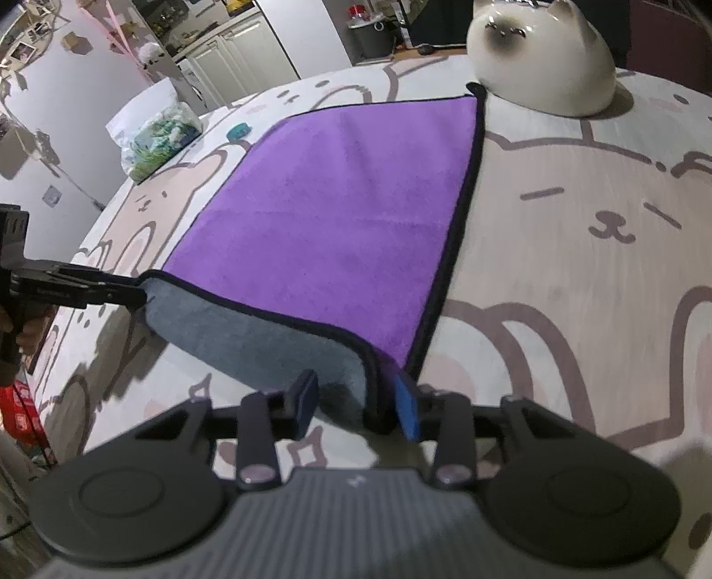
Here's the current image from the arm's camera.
### What's the camera's distance to the point at 466,416?
(a) 12.0 cm
(b) 25.8 cm
(c) 8.2 cm
(d) 17.6 cm
(c)

### What's the camera's distance to the point at 266,26?
(a) 320.7 cm
(b) 74.0 cm
(c) 154.1 cm
(c)

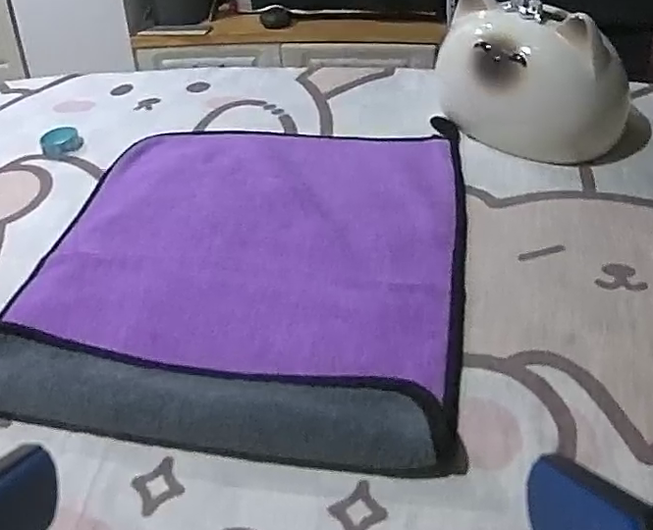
### What's the camera's distance to the point at 92,0?
(a) 151.3 cm
(b) 217.4 cm
(b)

### What's the camera's distance to the point at 460,181?
(a) 54.7 cm
(b) 119.5 cm
(a)

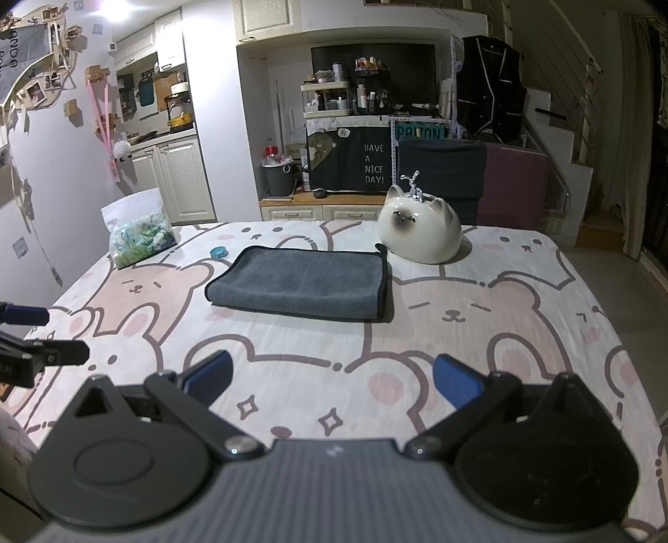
### What's the camera's distance to the point at 404,277?
(a) 30.1 cm
(b) 52.9 cm
(c) 92.9 cm
(b)

### What's the camera's distance to the point at 305,181?
(a) 144.2 cm
(b) 232.5 cm
(b)

